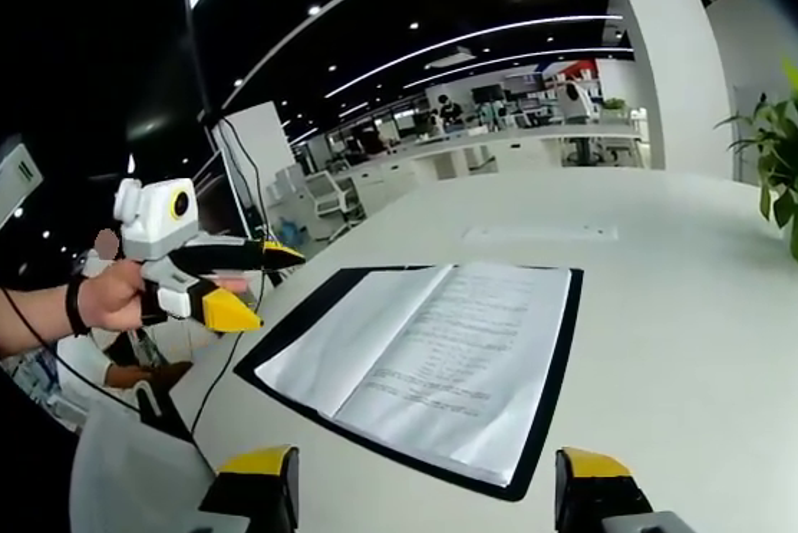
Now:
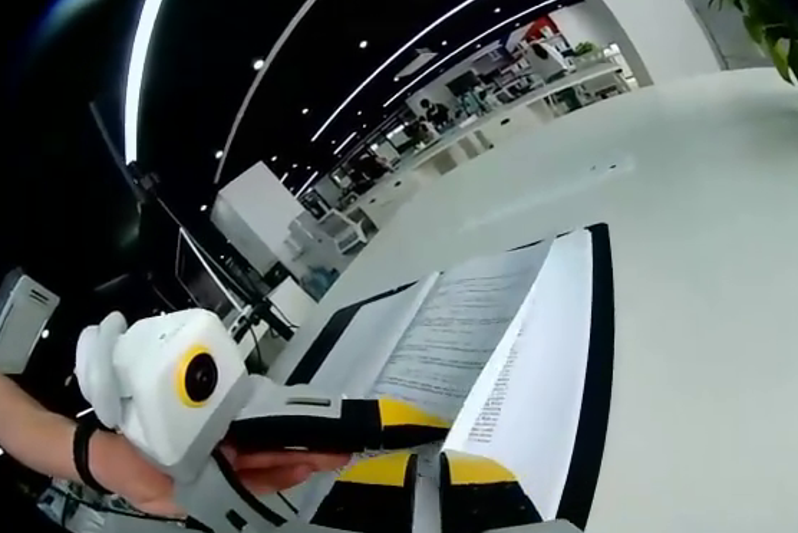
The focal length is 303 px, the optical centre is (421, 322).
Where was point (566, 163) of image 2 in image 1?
[565, 213]
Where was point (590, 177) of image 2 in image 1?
[581, 233]
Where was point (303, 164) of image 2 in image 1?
[307, 117]
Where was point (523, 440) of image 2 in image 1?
[513, 380]
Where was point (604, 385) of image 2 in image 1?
[563, 363]
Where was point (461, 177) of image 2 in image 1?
[466, 187]
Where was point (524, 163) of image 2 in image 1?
[530, 199]
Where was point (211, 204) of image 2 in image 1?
[213, 127]
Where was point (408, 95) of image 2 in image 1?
[430, 85]
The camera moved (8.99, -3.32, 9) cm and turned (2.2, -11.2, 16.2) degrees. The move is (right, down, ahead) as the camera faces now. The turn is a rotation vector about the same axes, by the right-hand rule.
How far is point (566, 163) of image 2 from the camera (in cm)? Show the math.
Same point in image 1: (565, 213)
Lens distortion: too large to triangulate
Depth ≈ 40.6 cm
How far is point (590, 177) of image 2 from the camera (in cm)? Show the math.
Same point in image 1: (581, 233)
Lens distortion: too large to triangulate
Depth ≈ 32.0 cm
